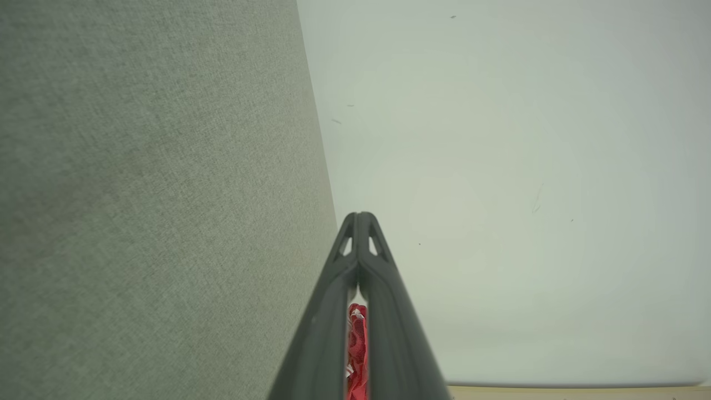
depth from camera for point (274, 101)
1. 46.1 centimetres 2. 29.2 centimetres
2.

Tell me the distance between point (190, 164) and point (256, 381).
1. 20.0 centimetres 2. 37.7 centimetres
1.

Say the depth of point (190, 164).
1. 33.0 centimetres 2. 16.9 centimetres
2.

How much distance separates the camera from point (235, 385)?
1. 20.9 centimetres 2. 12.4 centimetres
1.

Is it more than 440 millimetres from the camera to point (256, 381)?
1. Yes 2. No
2.

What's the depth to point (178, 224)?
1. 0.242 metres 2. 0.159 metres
2.

